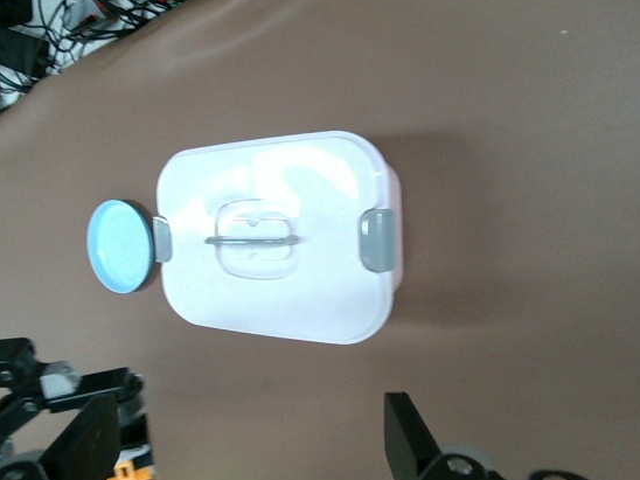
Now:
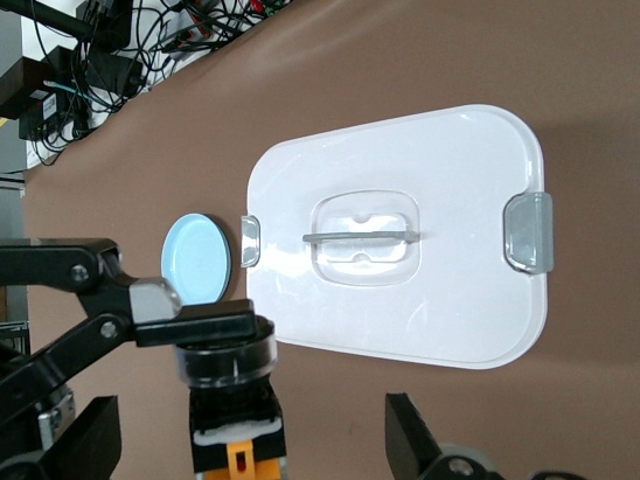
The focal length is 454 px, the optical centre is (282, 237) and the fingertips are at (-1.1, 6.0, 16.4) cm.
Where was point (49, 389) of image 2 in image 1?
out of view
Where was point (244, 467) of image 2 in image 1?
[127, 475]
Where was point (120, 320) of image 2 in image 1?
[36, 399]
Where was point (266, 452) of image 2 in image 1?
[142, 463]
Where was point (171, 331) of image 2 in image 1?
[72, 401]
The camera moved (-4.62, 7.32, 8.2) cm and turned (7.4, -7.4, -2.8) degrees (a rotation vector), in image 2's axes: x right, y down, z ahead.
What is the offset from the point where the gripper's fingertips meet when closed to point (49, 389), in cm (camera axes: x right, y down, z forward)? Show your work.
In image 1: out of view, so can't triangulate
Depth ≈ 15.0 cm
Right of the camera = (x − centre x) × depth ÷ focal length = (49 − 282) × 15.0 ÷ 454 = -7.7 cm
Down from the camera = (y − centre y) × depth ÷ focal length = (389 − 237) × 15.0 ÷ 454 = 5.0 cm
From the fingertips = (right, down, depth) − fingertips = (-7.7, 5.0, 15.0) − (-1.1, 6.0, 16.4) = (-6.6, -1.0, -1.4) cm
Between the fingers? no
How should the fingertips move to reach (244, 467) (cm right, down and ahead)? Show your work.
In image 1: (127, 475)
Lens distortion: small
Corrected for the turn = (127, 475) rotated by (-7.4, 7.4, 2.8) degrees = (168, 537)
Shift in x = 168 − 244 = -76 px
Pixels from centre = 168 − 282 = -114 px
Depth = (focal length × move right − pixels from centre × move ahead) ÷ shift = (454 × (-4.62) − (-114) × 8.2) ÷ (-76) = (-2097.48 − (-934.8)) ÷ (-76) = -1162.68 ÷ (-76) = 15.3 cm
Right of the camera = (x − centre x) × depth ÷ focal length = (244 − 282) × 15.3 ÷ 454 = -1.3 cm
Down from the camera = (y − centre y) × depth ÷ focal length = (467 − 237) × 15.3 ÷ 454 = 7.8 cm
From the fingertips = (right, down, depth) − fingertips = (-1.3, 7.8, 15.3) − (-1.1, 6.0, 16.4) = (-0.2, 1.8, -1.1) cm
Between the fingers? maybe
